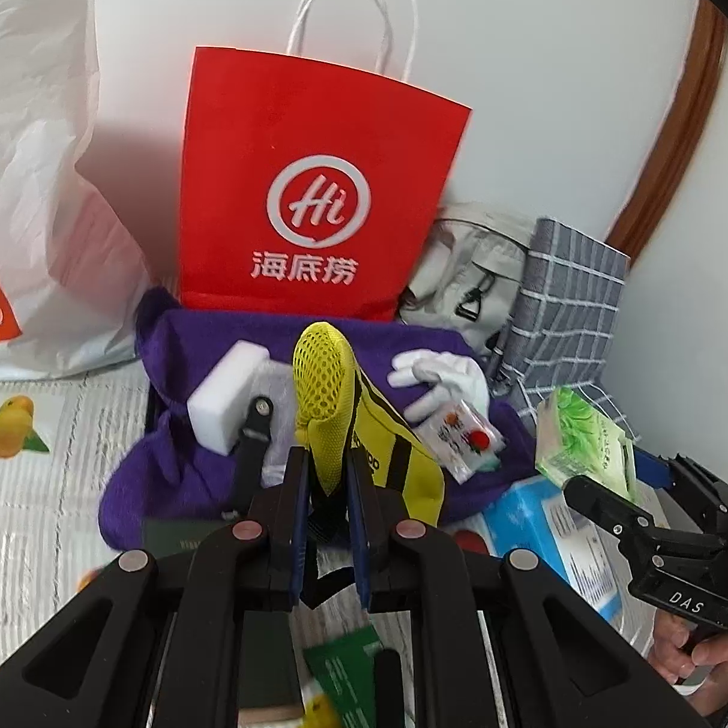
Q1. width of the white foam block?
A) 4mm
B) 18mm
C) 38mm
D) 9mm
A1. C

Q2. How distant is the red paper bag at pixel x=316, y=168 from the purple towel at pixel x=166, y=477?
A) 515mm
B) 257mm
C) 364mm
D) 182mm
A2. B

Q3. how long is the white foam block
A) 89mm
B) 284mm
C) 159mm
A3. A

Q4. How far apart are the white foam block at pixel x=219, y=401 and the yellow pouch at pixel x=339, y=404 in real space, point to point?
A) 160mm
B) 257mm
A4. A

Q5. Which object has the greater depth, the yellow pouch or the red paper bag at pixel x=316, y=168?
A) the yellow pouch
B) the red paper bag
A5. B

